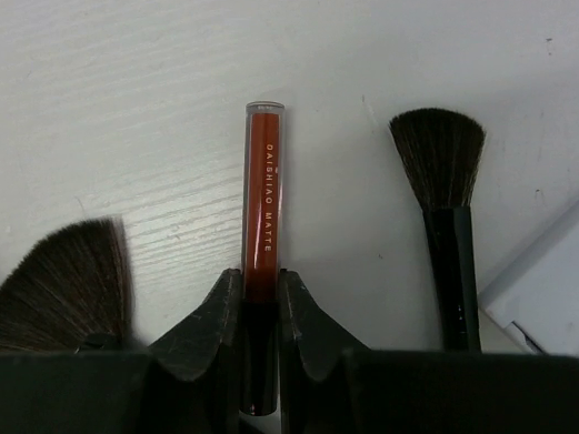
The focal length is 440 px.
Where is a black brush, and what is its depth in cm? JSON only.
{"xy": [438, 142], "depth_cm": 13.8}
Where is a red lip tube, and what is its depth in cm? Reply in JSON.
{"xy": [266, 115], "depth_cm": 14.4}
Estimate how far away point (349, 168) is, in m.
0.150
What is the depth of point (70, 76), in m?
0.158
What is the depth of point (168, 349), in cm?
8.1
